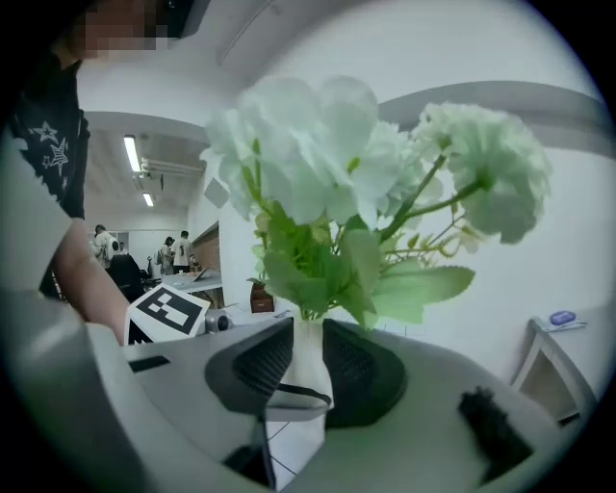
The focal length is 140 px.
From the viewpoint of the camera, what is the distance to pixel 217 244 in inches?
78.94

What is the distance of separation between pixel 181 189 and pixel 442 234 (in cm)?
493.8

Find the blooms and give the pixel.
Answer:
[338, 183]

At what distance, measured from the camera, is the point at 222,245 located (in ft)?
3.965

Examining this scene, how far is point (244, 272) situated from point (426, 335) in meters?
1.140

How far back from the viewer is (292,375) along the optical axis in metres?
0.255

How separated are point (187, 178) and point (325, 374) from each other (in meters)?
4.206

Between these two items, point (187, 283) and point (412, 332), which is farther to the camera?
point (187, 283)

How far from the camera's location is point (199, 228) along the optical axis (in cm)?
242.6

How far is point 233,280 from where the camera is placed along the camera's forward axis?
3.393ft

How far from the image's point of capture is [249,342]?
0.217 feet

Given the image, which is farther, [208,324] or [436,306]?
[436,306]

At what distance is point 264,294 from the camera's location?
2.078ft

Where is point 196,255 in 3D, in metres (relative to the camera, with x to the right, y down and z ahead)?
(-2.994, 0.273, 3.307)

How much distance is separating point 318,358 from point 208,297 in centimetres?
300.8

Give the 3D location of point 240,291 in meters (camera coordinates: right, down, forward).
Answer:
(-0.533, 0.354, 1.033)

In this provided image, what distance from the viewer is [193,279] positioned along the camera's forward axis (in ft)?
4.315

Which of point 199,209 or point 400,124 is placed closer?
point 400,124
